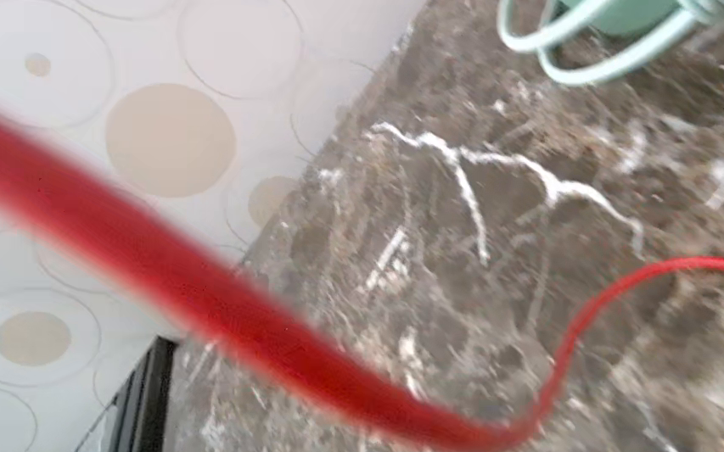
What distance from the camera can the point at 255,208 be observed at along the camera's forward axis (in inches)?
25.10

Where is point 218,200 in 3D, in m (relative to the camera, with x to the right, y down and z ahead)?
(-0.134, -0.026, 0.628)

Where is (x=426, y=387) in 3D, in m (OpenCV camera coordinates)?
(0.031, 0.067, 0.261)

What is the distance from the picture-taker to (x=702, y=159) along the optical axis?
0.597ft

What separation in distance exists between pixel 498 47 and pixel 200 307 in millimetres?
319

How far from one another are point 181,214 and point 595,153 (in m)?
0.479

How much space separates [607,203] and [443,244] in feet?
0.347

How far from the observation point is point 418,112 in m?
0.411

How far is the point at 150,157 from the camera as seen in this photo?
0.601 metres

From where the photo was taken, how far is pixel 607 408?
0.573ft

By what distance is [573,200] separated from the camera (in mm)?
231

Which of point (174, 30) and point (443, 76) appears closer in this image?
point (443, 76)

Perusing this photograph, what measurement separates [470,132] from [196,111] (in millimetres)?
336

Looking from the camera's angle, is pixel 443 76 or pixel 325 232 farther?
pixel 325 232

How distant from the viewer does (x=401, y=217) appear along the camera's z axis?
35.6 centimetres

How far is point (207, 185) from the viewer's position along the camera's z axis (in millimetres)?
620

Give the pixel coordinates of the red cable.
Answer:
[50, 198]

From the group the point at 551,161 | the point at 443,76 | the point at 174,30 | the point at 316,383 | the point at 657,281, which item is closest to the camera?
the point at 316,383
